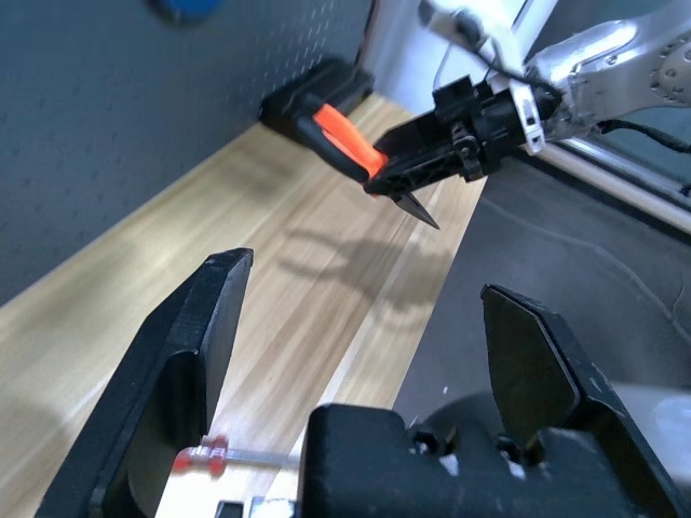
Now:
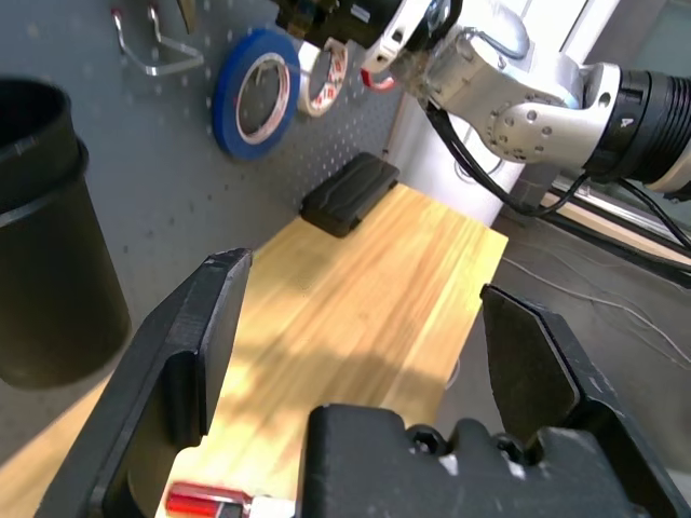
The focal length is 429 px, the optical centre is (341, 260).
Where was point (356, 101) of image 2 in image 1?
out of view
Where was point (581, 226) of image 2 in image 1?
[556, 166]
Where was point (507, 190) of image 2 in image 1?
hidden
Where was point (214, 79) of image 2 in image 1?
out of view
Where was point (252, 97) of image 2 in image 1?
out of view
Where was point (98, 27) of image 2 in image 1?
out of view
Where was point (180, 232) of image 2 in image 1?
[94, 109]
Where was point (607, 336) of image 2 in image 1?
[578, 275]
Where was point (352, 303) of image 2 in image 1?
[322, 220]
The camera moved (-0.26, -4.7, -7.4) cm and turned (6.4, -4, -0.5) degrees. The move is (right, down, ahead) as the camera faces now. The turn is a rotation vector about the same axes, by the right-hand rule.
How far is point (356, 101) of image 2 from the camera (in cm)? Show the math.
In image 1: out of view, so can't triangulate
Depth by eye ≈ 62.3 cm
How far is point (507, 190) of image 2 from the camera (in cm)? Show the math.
In image 1: hidden, so can't triangulate
Depth by eye ≈ 107.3 cm
